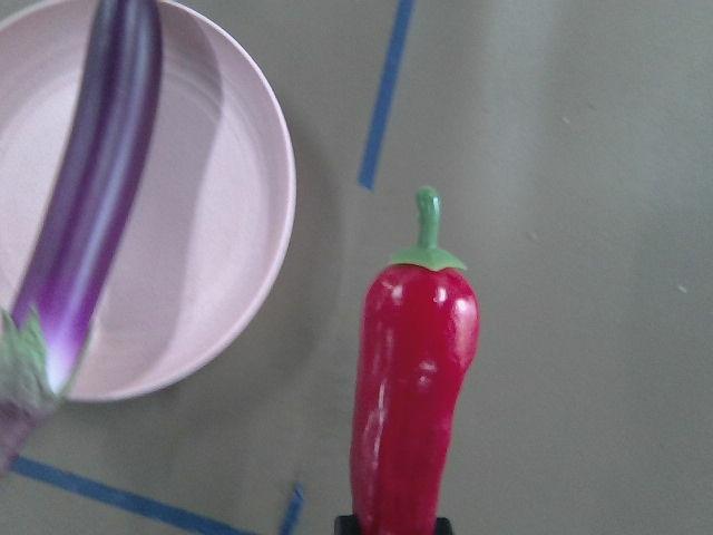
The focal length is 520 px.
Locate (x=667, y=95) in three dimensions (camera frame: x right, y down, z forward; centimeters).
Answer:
(18.5, -10.4, 30.7)

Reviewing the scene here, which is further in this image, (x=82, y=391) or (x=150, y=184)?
(x=150, y=184)

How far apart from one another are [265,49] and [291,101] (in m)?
0.039

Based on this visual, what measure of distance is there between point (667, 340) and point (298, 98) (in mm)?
257

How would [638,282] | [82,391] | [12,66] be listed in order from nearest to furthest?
[82,391]
[638,282]
[12,66]

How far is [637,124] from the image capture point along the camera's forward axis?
306 mm

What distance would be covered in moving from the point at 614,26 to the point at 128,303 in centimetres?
33.5

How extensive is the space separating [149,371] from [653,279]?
282mm

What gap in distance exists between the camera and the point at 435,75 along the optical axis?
317 millimetres

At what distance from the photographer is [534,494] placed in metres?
0.282

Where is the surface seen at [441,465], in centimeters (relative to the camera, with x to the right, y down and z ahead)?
(2.4, 5.5, 14.6)

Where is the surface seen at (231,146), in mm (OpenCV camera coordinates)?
(-75, -74, 310)

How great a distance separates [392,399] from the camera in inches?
5.55

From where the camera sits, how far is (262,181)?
30.2 centimetres

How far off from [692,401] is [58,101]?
410mm

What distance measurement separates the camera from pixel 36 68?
0.317m

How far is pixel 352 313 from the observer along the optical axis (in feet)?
0.986

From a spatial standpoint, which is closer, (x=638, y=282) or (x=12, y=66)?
(x=638, y=282)

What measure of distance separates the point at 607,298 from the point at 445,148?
0.127 m

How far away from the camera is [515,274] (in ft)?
0.977

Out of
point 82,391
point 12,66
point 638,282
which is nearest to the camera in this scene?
point 82,391

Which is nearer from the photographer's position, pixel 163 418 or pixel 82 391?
pixel 82 391

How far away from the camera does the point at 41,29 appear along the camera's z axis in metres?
0.309
